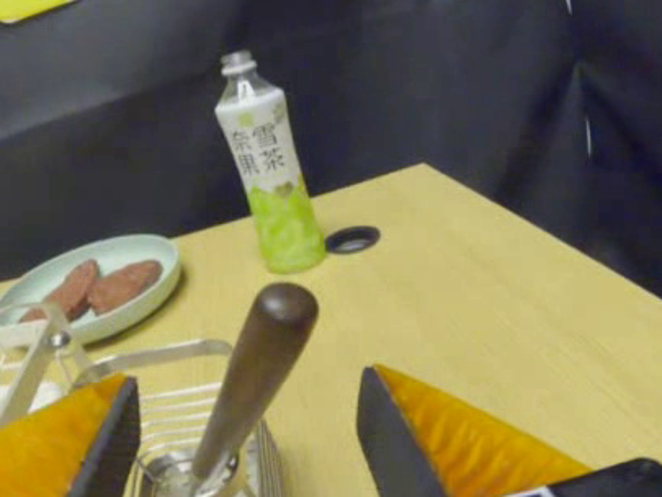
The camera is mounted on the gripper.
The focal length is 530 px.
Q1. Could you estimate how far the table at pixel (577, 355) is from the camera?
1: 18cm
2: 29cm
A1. 2: 29cm

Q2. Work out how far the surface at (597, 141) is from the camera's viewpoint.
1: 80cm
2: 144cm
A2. 1: 80cm

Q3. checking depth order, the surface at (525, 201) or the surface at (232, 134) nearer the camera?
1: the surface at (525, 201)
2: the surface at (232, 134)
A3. 2: the surface at (232, 134)

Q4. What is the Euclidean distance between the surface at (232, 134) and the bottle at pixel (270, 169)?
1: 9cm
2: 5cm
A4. 2: 5cm

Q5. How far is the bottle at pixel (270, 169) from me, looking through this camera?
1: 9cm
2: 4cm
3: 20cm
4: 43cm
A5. 4: 43cm

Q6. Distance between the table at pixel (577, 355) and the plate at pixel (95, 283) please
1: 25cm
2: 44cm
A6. 2: 44cm

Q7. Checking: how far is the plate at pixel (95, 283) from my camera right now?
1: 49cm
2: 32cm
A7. 1: 49cm

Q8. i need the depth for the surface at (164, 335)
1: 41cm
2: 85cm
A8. 1: 41cm

